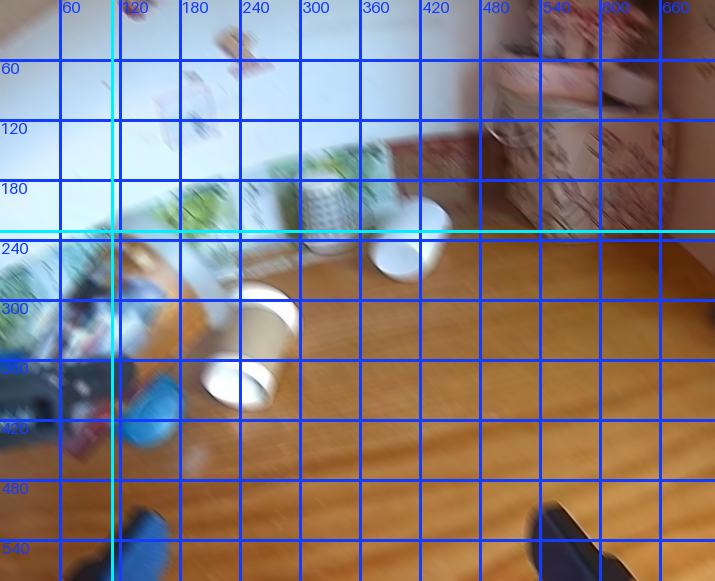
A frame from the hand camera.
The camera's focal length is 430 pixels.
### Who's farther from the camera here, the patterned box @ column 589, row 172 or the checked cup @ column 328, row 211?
checked cup

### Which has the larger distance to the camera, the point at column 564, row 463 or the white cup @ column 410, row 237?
white cup @ column 410, row 237

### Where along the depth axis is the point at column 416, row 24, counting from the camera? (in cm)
46.0

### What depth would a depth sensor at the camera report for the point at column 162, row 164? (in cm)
52.4

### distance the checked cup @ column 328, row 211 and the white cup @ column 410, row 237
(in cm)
12.7

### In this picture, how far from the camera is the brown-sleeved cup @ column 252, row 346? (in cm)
32.0

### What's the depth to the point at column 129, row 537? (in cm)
7.9

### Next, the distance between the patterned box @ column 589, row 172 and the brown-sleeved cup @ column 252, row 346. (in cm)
39.6

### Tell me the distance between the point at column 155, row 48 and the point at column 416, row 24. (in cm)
31.4

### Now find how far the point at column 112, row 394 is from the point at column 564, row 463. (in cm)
26.5

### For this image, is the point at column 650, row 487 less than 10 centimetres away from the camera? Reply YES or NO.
NO

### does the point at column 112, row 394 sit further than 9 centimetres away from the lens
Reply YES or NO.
YES

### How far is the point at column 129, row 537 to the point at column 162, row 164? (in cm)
54.0

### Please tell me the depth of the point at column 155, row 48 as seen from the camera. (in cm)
43.9

